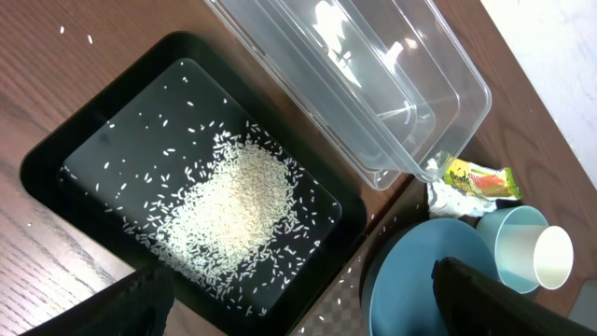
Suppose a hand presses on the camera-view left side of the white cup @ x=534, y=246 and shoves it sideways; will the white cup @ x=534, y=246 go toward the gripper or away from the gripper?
away from the gripper
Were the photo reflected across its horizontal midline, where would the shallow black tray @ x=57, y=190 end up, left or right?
left
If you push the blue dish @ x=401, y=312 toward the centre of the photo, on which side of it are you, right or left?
right
